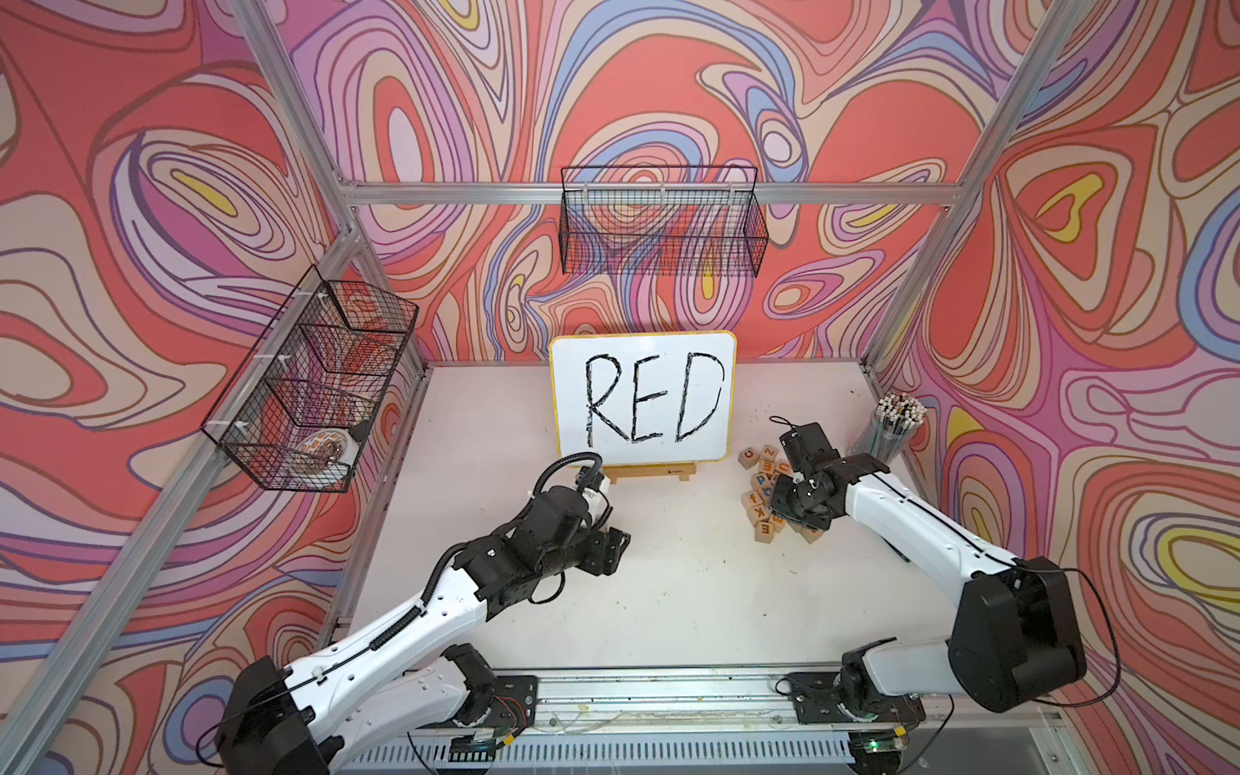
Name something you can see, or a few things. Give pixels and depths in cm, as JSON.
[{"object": "tape roll in basket", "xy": [340, 445], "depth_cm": 73.7}, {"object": "whiteboard with RED", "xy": [620, 399], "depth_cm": 91.4}]
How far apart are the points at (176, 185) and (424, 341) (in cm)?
62.9
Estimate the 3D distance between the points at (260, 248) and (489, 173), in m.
0.41
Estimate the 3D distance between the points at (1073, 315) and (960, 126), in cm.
39.2
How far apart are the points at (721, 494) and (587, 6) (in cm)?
86.7
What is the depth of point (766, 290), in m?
1.11
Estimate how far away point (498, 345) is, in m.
1.22
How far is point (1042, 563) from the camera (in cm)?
44.7
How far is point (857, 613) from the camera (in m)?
0.83
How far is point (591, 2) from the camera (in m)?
0.72
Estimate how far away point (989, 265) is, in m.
0.85
